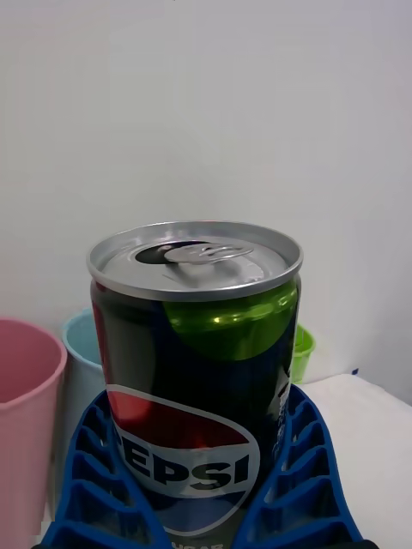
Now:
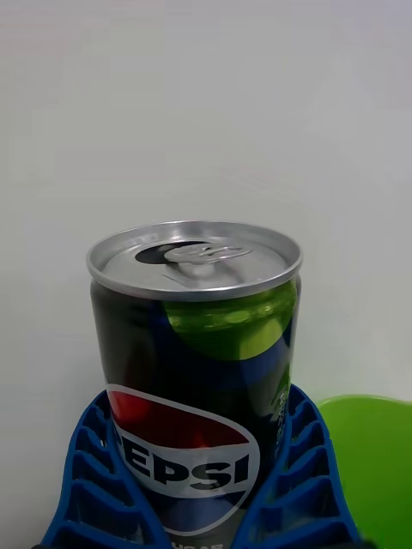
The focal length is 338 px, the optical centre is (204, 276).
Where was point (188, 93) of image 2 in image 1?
[168, 111]
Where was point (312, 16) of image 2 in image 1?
[236, 86]
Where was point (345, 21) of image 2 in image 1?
[253, 92]
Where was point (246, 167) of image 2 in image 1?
[193, 154]
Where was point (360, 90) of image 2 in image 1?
[259, 127]
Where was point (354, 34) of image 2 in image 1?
[257, 99]
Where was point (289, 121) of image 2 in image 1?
[218, 135]
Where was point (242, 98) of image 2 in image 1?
[195, 119]
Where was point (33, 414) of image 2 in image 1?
[66, 255]
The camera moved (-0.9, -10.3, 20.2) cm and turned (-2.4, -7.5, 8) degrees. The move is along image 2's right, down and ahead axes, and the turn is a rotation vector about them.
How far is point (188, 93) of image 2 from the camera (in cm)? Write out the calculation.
Match in image 1: (168, 111)
Lens distortion: small
Corrected for the turn = (168, 111) rotated by (2.4, 7.5, -8) degrees = (188, 99)
Disparity in y = 99 - 93 = 6 px, too small to triangulate
Estimated depth ≈ 19.7 cm
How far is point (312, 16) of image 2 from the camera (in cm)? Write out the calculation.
Match in image 1: (236, 86)
Lens distortion: small
Corrected for the turn = (236, 86) rotated by (2.4, 7.5, -8) degrees = (254, 58)
Disparity in x = 254 - 312 = -58 px
Pixels from centre = 254 - 204 = 50 px
Depth = (focal length · move right - pixels from centre · move ahead) / disparity = (338 · (-0.9) - 50 · 20.2) / (-58) = (-304.2 - 1010) / (-58) = -1314.2 / (-58) = 22.7 cm
